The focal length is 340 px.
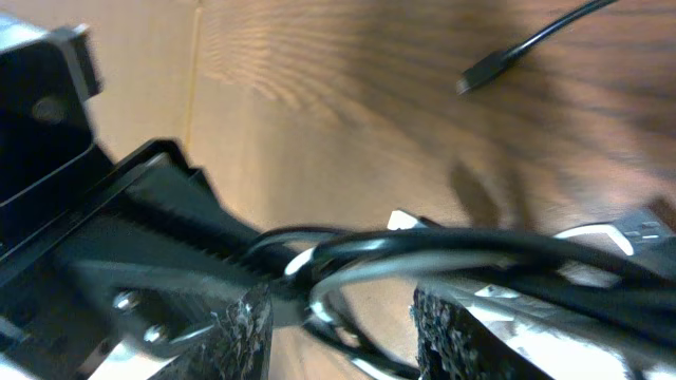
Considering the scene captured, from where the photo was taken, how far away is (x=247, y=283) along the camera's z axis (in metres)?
0.111

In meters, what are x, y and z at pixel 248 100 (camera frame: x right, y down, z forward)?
(-0.116, -0.118, 0.459)

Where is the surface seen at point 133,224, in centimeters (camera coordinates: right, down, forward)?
(-7.3, 1.3, 12.3)

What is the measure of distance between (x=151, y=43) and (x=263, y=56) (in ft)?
1.373

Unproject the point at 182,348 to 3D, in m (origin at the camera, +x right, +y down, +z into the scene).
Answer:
(-0.060, 0.063, 0.134)

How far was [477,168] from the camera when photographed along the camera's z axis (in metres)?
0.176

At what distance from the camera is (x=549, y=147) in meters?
0.147

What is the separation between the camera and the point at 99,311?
122 millimetres

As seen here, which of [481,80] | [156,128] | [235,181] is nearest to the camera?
[481,80]

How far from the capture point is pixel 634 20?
0.408 ft

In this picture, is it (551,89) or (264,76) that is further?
(264,76)

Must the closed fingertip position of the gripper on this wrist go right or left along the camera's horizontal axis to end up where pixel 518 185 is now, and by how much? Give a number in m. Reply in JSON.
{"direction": "right", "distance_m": 0.085}

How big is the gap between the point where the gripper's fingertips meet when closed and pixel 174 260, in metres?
0.057

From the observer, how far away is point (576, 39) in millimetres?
140

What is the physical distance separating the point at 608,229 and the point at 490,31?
0.351 ft

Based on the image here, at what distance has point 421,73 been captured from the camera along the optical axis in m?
0.208

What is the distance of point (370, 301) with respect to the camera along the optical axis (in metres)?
0.245

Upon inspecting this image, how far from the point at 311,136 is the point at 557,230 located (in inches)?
8.68

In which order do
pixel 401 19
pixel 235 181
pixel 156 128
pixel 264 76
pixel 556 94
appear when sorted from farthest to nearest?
pixel 156 128 → pixel 235 181 → pixel 264 76 → pixel 401 19 → pixel 556 94

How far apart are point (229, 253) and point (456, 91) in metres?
0.146

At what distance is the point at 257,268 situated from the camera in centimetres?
11.6

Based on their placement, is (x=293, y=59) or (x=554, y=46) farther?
(x=293, y=59)

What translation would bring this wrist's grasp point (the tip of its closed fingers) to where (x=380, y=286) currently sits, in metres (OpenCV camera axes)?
(0.032, 0.033, 0.141)

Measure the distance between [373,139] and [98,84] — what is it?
16.6 cm

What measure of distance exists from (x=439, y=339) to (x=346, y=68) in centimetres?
24.3

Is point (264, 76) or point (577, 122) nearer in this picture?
point (577, 122)

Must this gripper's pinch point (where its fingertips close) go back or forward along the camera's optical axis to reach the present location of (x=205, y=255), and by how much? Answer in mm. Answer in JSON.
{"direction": "forward", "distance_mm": 20}
